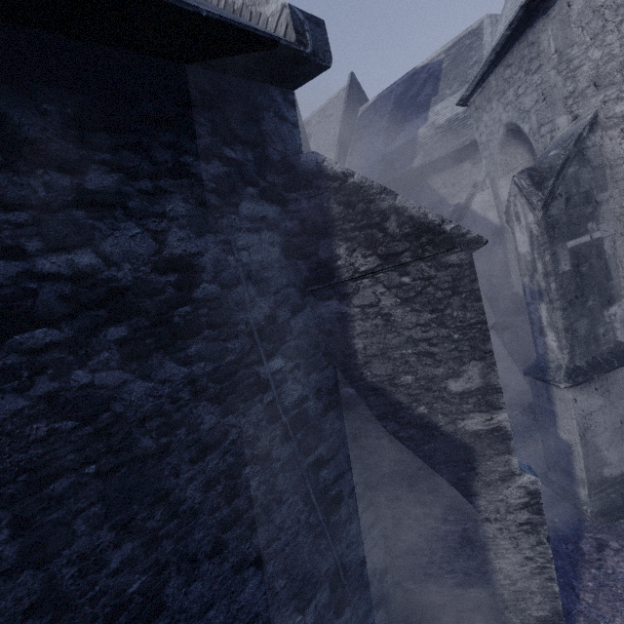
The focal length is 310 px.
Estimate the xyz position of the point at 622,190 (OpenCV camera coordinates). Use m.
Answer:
(4.36, -1.71, 4.38)

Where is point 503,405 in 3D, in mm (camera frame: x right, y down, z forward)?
(1905, 926, 3102)

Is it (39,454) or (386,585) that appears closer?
(39,454)

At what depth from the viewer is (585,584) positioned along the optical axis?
4.12 m

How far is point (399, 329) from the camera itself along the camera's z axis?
3.15 m

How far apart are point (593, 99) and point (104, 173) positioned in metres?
6.10

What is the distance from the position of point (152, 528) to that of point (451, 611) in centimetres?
381

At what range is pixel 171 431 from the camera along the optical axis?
2.21m

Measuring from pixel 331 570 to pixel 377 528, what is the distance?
779 millimetres

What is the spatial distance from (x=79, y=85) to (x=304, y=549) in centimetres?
404

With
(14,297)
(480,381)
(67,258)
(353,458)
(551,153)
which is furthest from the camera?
(551,153)

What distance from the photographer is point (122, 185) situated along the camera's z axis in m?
2.16

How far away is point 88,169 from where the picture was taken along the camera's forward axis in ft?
6.67

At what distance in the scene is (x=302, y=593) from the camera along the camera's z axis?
2.81 meters

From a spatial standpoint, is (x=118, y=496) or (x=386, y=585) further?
(x=386, y=585)

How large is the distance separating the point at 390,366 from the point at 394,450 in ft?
3.24

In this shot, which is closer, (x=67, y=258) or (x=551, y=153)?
(x=67, y=258)

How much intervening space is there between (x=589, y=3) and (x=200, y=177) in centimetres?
563

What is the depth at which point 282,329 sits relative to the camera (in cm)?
296

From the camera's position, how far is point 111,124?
84.8 inches

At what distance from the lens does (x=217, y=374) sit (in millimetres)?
2482

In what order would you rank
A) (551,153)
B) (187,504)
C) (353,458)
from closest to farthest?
(187,504), (353,458), (551,153)

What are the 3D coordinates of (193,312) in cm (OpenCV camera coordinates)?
(-91, 0, 240)
